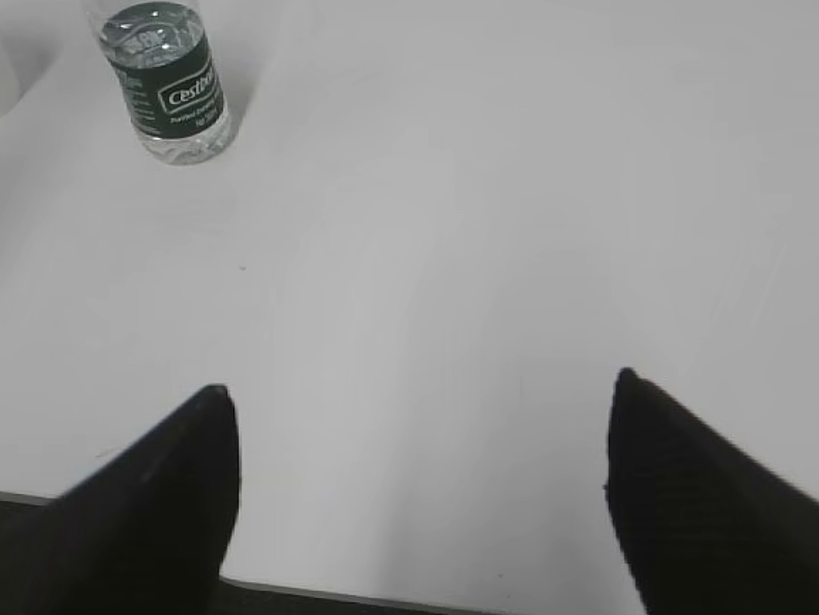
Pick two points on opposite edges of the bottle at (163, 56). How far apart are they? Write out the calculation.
Actual size ≈ 5.3 cm
Endpoints: (114, 72), (208, 42)
Size in pixels = √((208 − 114)² + (72 − 42)²) = 99 px
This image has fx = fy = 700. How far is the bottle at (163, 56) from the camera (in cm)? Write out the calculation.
Distance from the camera = focal length × actual size ÷ size in pixels = 700 × 5.3 ÷ 99 = 37.5 cm
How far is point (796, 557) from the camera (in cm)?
7.0
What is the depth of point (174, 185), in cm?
43.7
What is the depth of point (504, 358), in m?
0.369
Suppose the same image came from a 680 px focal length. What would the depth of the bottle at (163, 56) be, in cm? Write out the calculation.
Distance from the camera = focal length × actual size ÷ size in pixels = 680 × 5.3 ÷ 99 = 36.4 cm
